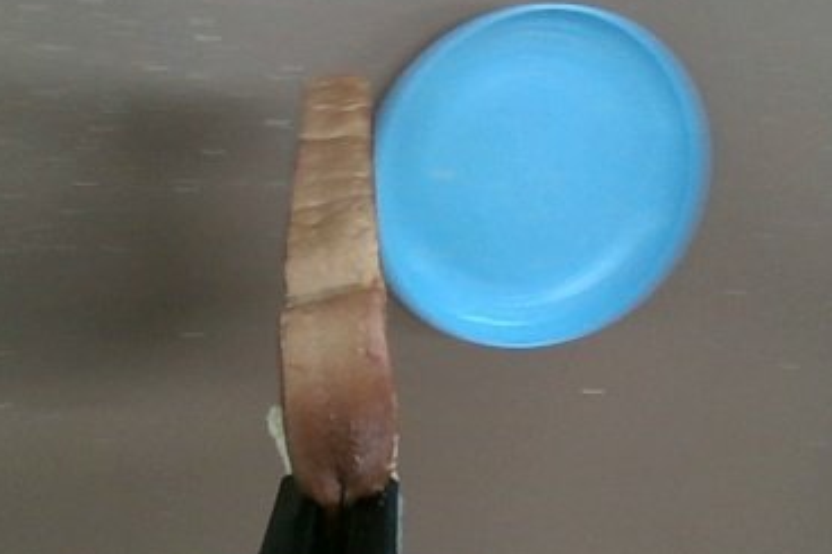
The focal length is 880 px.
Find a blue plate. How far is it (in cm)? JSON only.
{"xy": [543, 145], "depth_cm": 49.9}
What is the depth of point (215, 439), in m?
0.51
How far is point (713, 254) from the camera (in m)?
0.56
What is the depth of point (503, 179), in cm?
49.9
